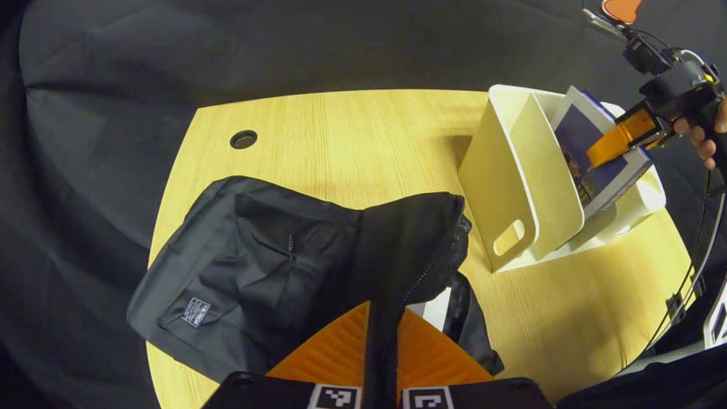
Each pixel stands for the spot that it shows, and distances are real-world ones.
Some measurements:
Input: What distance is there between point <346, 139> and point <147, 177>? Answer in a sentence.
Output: The vector from point <346, 139> to point <147, 177> has a length of 59.7 centimeters.
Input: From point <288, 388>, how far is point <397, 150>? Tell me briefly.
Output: Straight-line distance, point <288, 388> to point <397, 150>: 48.3 centimeters.
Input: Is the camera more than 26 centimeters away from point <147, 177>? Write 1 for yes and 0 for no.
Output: 1
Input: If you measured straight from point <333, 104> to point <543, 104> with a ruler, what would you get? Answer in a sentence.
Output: The distance of point <333, 104> from point <543, 104> is about 41.4 centimeters.
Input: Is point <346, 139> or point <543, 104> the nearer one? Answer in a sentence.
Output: Comparing point <346, 139> and point <543, 104>, the smaller distance from the camera belongs to point <543, 104>.
